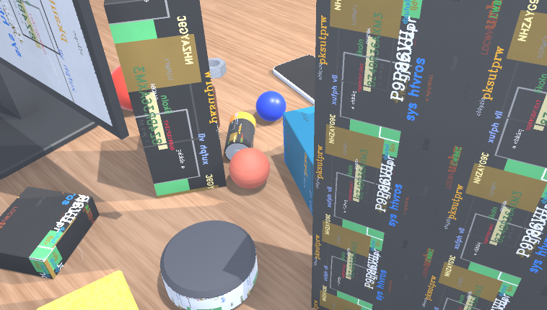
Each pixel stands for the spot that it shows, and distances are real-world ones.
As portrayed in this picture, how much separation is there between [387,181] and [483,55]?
0.324 feet

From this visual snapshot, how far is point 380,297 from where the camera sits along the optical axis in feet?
1.183

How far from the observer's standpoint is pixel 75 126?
2.037 feet

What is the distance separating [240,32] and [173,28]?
44.0 centimetres

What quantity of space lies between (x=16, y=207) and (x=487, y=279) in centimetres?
43.7

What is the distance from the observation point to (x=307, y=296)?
425mm

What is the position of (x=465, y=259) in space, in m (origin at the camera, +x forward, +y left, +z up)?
(0.296, -0.121, -0.066)

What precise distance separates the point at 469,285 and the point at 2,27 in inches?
18.70

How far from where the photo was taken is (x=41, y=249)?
17.42 inches

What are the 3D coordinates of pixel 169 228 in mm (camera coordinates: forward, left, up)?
(493, 107, -76)

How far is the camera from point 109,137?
615 mm

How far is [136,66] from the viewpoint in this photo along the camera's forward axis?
1.386 ft

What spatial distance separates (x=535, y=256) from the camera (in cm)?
27.0

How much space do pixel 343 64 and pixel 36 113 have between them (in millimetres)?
533

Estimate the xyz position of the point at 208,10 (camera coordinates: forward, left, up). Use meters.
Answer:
(0.909, 0.124, 0.277)

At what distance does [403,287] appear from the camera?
0.341 meters

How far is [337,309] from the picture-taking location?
39.8cm
